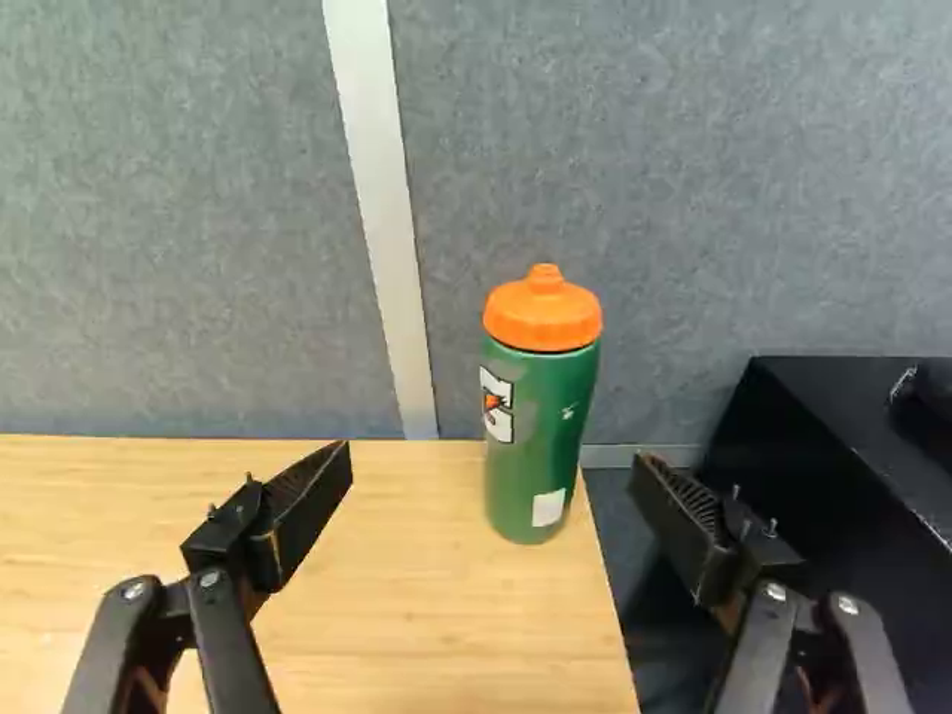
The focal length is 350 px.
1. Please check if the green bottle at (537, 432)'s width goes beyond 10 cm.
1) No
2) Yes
1
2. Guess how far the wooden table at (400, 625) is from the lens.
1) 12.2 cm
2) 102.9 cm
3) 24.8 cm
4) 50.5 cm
3
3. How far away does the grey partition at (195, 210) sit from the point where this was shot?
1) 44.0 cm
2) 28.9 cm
2
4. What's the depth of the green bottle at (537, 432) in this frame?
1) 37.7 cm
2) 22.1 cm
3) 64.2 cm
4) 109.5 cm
2
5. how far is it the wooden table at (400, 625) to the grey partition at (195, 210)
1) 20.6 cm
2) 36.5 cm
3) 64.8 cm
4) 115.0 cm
2
